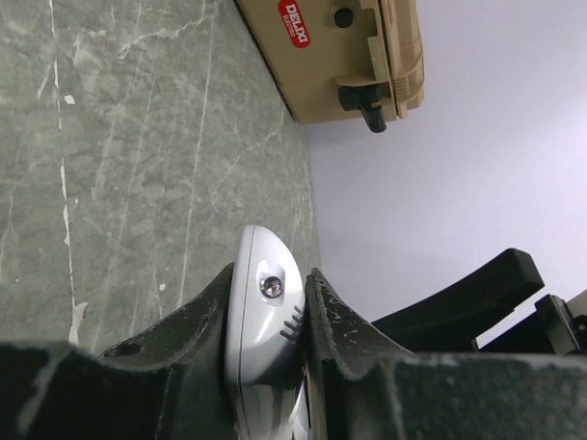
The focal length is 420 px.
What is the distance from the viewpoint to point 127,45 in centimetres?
30.7

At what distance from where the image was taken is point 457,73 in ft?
2.496

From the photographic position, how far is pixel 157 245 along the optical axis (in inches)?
12.31

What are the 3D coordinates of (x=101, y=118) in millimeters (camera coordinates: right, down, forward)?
(-126, -66, 272)

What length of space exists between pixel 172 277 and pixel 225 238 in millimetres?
103

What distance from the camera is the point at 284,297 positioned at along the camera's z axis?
109 millimetres

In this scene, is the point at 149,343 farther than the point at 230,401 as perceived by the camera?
No

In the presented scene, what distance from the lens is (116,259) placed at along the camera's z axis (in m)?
0.269

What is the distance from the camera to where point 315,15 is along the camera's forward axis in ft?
1.724

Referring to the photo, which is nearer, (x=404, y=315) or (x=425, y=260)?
(x=404, y=315)

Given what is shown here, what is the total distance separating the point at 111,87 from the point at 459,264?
65.7 centimetres

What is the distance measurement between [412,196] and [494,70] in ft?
0.873

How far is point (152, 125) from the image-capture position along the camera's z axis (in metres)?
0.326

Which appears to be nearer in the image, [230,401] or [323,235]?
[230,401]

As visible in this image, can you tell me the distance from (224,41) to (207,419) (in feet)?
1.543

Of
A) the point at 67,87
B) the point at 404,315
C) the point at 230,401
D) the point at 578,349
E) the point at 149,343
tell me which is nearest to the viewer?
the point at 149,343

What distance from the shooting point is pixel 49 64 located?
9.32 inches

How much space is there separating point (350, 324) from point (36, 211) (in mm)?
195

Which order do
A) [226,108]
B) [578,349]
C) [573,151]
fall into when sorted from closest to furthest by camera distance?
[578,349]
[226,108]
[573,151]

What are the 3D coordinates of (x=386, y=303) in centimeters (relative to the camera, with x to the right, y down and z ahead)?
(17.7, 16.0, 79.3)

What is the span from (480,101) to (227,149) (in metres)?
0.522

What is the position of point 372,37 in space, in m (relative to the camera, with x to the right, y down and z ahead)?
(0.100, -0.232, 0.527)

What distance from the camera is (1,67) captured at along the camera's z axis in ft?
0.680
